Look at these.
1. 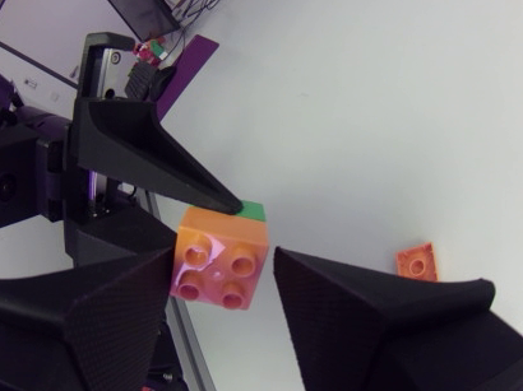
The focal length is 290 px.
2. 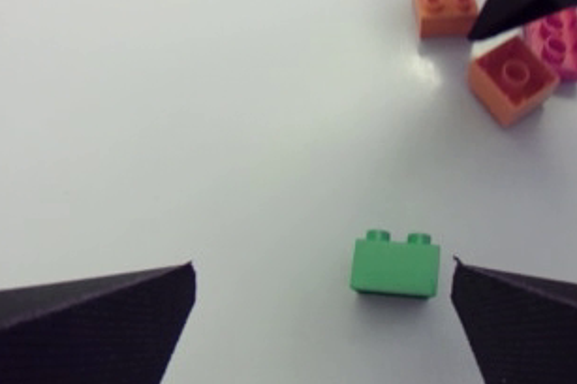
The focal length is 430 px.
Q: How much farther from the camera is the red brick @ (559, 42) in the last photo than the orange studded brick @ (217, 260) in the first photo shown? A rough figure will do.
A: 96 mm
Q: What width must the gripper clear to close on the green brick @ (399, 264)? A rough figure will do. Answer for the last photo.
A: 19 mm
